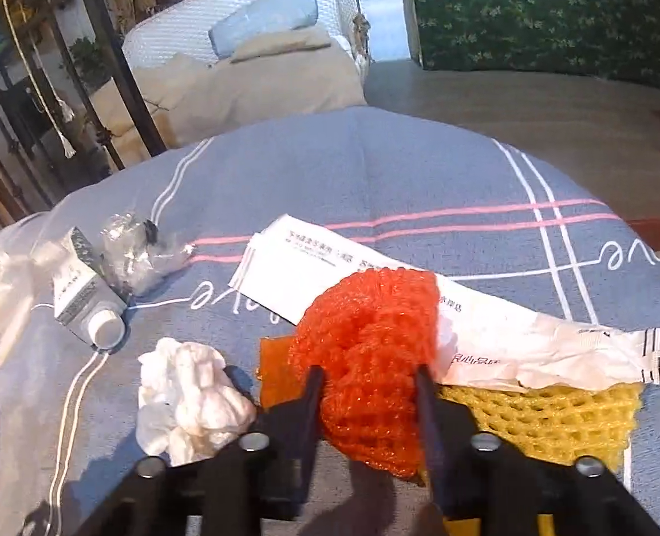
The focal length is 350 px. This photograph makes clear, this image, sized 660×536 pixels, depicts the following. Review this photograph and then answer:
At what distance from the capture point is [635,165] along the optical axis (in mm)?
905

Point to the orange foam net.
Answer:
(370, 343)

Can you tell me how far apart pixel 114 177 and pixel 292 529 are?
1.638 feet

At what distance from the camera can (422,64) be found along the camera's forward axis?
5.638ft

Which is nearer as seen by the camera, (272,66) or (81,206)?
(81,206)

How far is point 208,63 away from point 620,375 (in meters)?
1.774

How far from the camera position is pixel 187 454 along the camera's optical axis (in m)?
0.125

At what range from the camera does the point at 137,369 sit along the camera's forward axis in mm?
196

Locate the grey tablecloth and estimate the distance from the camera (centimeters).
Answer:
(370, 171), 26.1 centimeters

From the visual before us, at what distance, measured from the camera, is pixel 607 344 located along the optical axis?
106 mm

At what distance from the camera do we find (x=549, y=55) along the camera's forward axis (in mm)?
1464

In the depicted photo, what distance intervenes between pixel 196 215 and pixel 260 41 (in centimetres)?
124.8

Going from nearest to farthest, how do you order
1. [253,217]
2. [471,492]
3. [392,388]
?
[471,492]
[392,388]
[253,217]

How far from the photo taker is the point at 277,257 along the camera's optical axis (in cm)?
21.0

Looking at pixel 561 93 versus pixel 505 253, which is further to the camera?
pixel 561 93

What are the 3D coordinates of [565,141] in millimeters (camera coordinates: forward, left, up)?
(1067, -879, 510)

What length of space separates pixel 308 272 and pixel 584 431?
158 mm

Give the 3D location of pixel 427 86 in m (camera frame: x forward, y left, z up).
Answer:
(1.598, -0.475, 0.949)

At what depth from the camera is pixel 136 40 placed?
1315 mm
